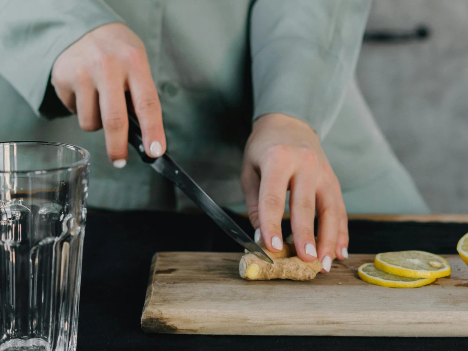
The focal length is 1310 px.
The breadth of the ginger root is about 3.5 cm.
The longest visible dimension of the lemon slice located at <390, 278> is 6.1 cm.
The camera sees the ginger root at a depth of 105.1 cm.
